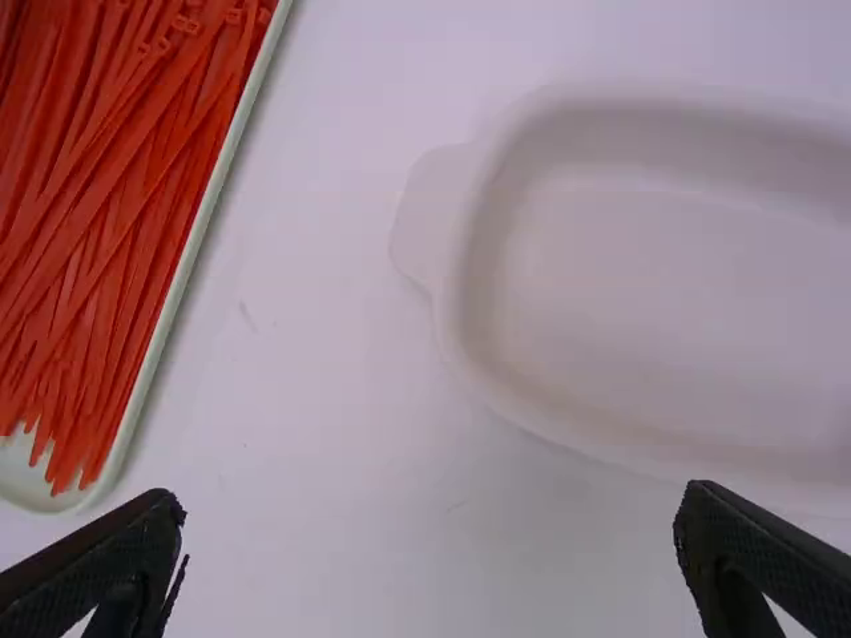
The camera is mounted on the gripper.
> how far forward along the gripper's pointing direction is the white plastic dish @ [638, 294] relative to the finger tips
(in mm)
Around 142 mm forward.
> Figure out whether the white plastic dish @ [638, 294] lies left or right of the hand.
Pretty sure it's right.
